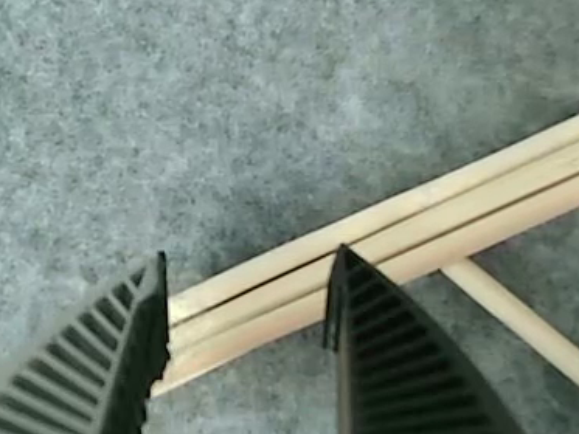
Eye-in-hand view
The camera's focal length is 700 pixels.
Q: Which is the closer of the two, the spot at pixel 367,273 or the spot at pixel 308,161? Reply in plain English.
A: The nearer one is the spot at pixel 367,273.
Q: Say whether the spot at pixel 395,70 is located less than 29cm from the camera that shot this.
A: Yes
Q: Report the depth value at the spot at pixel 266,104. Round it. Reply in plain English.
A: Looks like 15cm.
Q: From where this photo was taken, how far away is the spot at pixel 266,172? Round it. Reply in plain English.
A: Close to 15cm.
